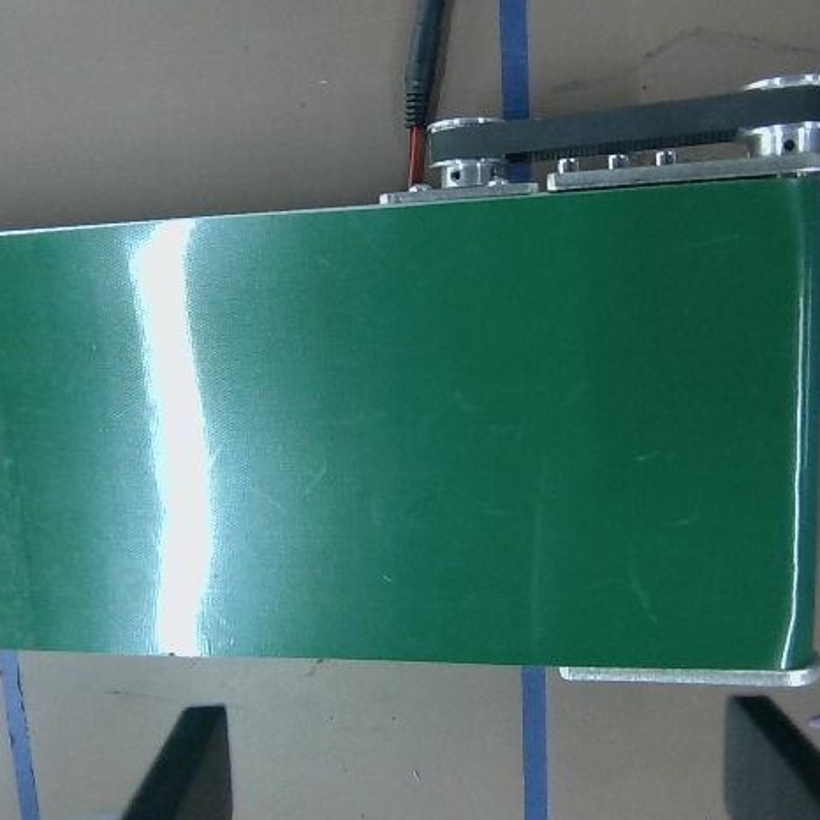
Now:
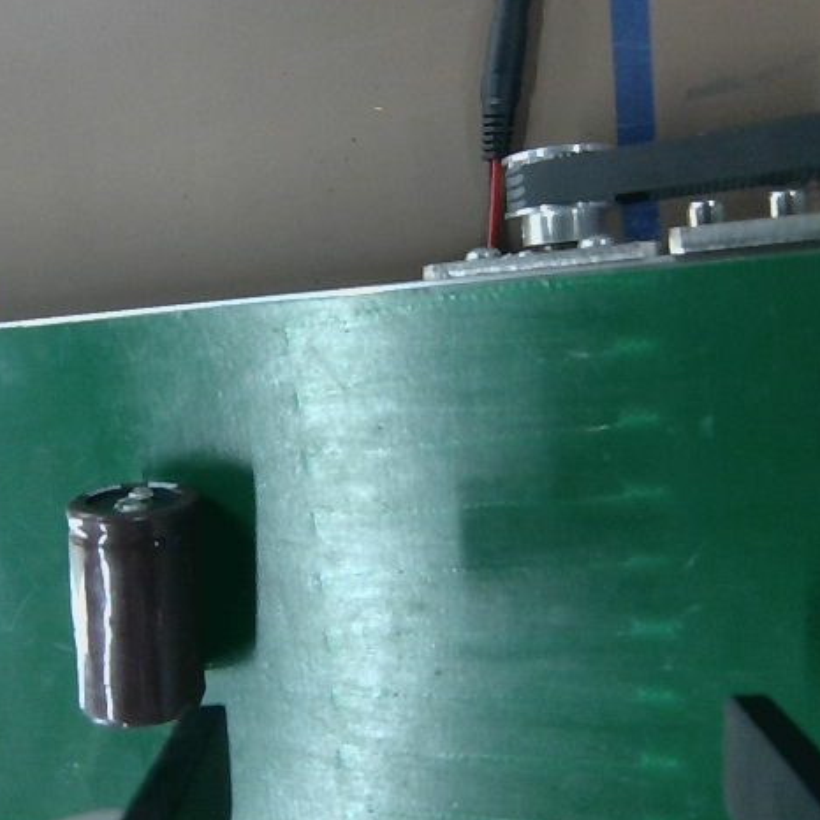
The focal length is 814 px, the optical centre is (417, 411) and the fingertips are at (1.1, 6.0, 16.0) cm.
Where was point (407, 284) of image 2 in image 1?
[370, 206]
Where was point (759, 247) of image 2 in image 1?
[602, 187]
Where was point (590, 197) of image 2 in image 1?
[489, 155]
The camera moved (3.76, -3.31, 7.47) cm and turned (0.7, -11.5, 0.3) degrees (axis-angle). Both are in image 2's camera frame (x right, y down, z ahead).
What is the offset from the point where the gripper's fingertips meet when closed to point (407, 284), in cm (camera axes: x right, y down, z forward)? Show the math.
In image 1: (370, 206)
Lens distortion: small
With the camera's turn undone = (370, 206) rotated by (-0.7, 11.5, -0.3) degrees = (533, 215)
Disparity in x = 533 − 407 = 126 px
Pixels from centre = 533 − 417 = 116 px
Depth = (focal length × move right − pixels from centre × move ahead) ÷ disparity = (814 × 3.76 − 116 × 7.47) ÷ 126 = (3060.64 − 866.52) ÷ 126 = 2194.12 ÷ 126 = 17.4 cm
Right of the camera = (x − centre x) × depth ÷ focal length = (407 − 417) × 17.4 ÷ 814 = -0.2 cm
Down from the camera = (y − centre y) × depth ÷ focal length = (284 − 411) × 17.4 ÷ 814 = -2.7 cm
From the fingertips = (right, down, depth) − fingertips = (-0.2, -2.7, 17.4) − (1.1, 6.0, 16.0) = (-1.3, -8.7, 1.4) cm
Between the fingers? no
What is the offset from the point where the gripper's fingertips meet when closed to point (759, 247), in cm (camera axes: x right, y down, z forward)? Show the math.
In image 1: (602, 187)
Lens distortion: small
With the camera's turn undone = (602, 187) rotated by (-0.7, 11.5, -0.3) degrees = (782, 181)
Disparity in y = 181 − 247 = -66 px
Pixels from centre = 181 − 411 = -230 px
Depth = (focal length × move down − pixels from centre × move ahead) ÷ disparity = (814 × (-3.31) − (-230) × 7.47) ÷ (-66) = (-2694.34 − (-1718.1)) ÷ (-66) = -976.24 ÷ (-66) = 14.8 cm
Right of the camera = (x − centre x) × depth ÷ focal length = (759 − 417) × 14.8 ÷ 814 = 6.2 cm
Down from the camera = (y − centre y) × depth ÷ focal length = (247 − 411) × 14.8 ÷ 814 = -3.0 cm
From the fingertips = (right, down, depth) − fingertips = (6.2, -3.0, 14.8) − (1.1, 6.0, 16.0) = (5.1, -9.0, -1.2) cm
Between the fingers? no
